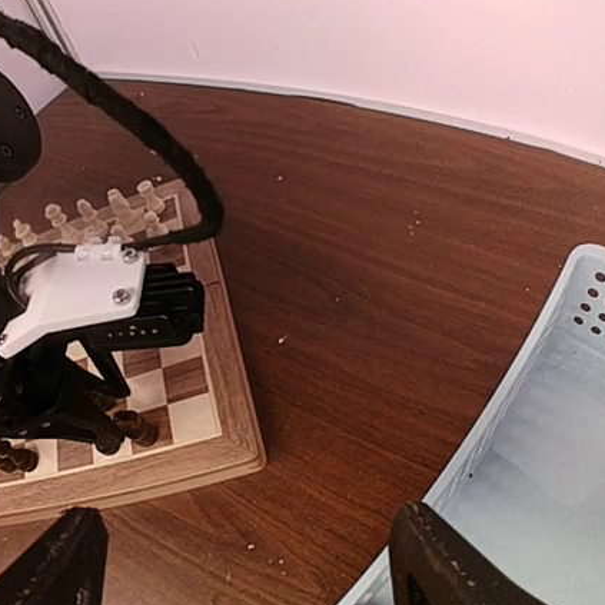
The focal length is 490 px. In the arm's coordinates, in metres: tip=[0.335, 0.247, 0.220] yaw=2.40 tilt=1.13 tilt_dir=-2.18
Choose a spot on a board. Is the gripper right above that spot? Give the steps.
Board: at (190, 386)
Spot straight below the gripper: (340, 582)
Error right in the image ≈ -0.088 m
Error up in the image ≈ 0.134 m
Image right, in the arm's axes = (cos(yaw), sin(yaw)) = (cos(2.40), sin(2.40)) = (-0.737, 0.675)
Image up, in the arm's axes = (-sin(yaw), cos(yaw)) = (-0.675, -0.737)
Move = error right * image right + error up * image up = -0.088 * (-0.737, 0.675) + 0.134 * (-0.675, -0.737) = (-0.026, -0.158) m
New position = tip + move = (0.335, 0.247) + (-0.026, -0.158) = (0.309, 0.089) m
Length of the move = sqrt((-0.026)^2 + (-0.158)^2) = 0.160 m
Lined up (within 0.02 m)? 0.160 >= 0.02, so no
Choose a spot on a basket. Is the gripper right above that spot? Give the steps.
Basket: at (565, 485)
Spot straight below the gripper: (340, 582)
Error right in the image ≈ 0.149 m
Error up in the image ≈ 0.033 m
Image right, in the arm's axes = (cos(yaw), sin(yaw)) = (cos(2.40), sin(2.40)) = (-0.737, 0.675)
Image up, in the arm's axes = (-sin(yaw), cos(yaw)) = (-0.675, -0.737)
Move = error right * image right + error up * image up = 0.149 * (-0.737, 0.675) + 0.033 * (-0.675, -0.737) = (-0.132, 0.076) m
New position = tip + move = (0.335, 0.247) + (-0.132, 0.076) = (0.203, 0.323) m
Length of the move = sqrt((-0.132)^2 + 0.076^2) = 0.152 m
Lined up (within 0.02 m)? 0.152 >= 0.02, so no
